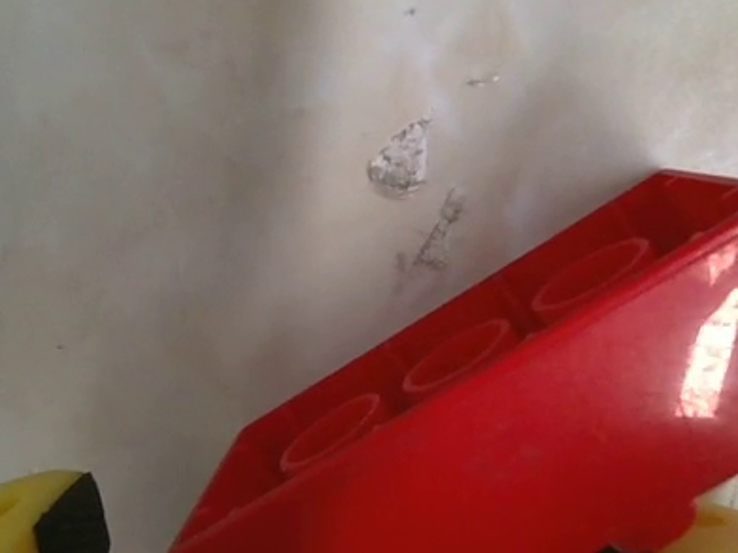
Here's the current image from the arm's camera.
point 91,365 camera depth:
10.1 centimeters
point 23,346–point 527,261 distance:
6.9 centimeters
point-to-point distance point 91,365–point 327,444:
4.1 centimeters
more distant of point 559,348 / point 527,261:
Point 527,261
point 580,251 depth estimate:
8.8 centimeters
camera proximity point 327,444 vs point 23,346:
Point 327,444
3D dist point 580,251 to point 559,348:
2.7 centimeters
